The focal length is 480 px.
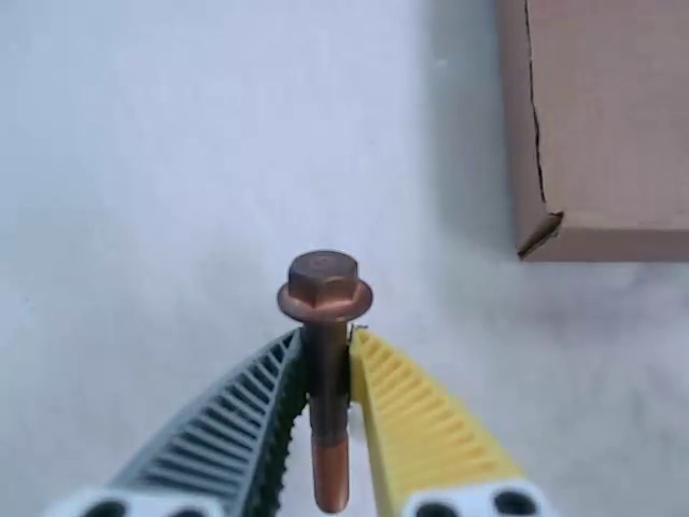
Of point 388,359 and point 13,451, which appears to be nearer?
point 388,359

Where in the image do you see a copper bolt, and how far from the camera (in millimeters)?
(324, 292), 112 millimeters

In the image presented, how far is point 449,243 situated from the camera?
7.37 inches

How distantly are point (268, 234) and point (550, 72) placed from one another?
133 millimetres

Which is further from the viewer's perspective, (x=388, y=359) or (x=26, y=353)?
(x=26, y=353)

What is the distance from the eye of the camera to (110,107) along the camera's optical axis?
0.724 ft

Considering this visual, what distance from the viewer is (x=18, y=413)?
7.21 inches

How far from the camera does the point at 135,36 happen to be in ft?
0.759

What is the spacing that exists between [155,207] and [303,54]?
3.70 inches

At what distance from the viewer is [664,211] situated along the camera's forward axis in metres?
0.180

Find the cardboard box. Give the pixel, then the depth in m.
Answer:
[603, 120], 0.193 m

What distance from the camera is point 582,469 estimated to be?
6.31 inches

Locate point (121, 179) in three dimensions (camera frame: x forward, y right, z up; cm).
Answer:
(20.9, -9.7, 3.4)

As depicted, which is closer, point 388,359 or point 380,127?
point 388,359

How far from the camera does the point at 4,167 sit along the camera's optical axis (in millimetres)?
217

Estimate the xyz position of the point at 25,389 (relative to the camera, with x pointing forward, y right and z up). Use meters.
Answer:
(0.186, -0.122, -0.050)

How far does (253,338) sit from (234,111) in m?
0.101

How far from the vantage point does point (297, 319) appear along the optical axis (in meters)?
0.115

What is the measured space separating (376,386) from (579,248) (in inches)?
3.82
